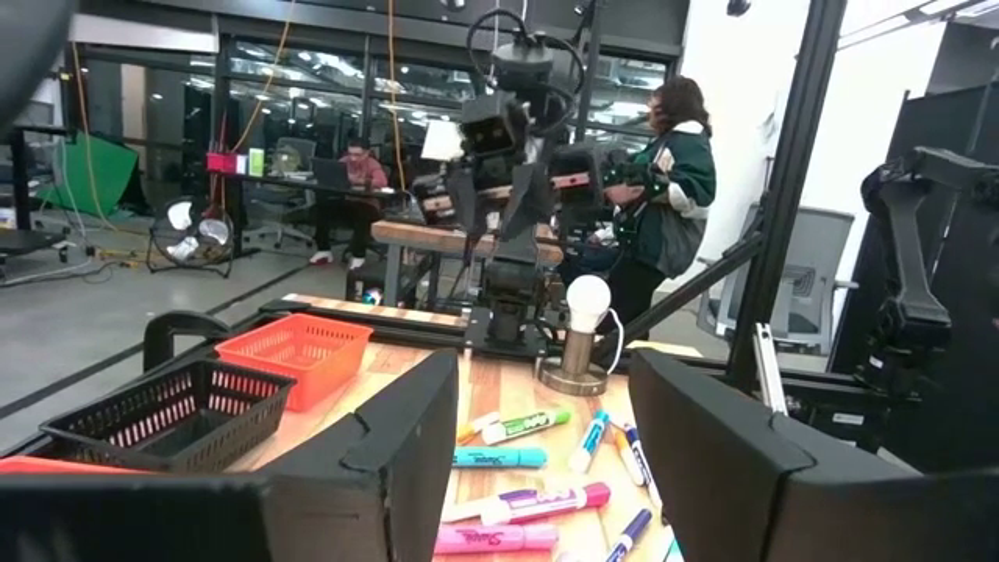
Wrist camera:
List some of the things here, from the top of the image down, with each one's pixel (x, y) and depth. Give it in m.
- black laptop: [333, 174]; 4.015 m
- gray office chair: [273, 206]; 4.591 m
- black floor fan: [194, 233]; 3.953 m
- desk lamp: [589, 297]; 0.674 m
- gray office chair: [801, 317]; 2.358 m
- orange plastic basket: [322, 355]; 0.656 m
- wooden workbench: [509, 389]; 0.657 m
- black plastic basket: [202, 416]; 0.492 m
- green marker: [501, 431]; 0.534 m
- blue marker: [462, 456]; 0.477 m
- blue marker: [581, 459]; 0.503 m
- pink marker: [520, 509]; 0.412 m

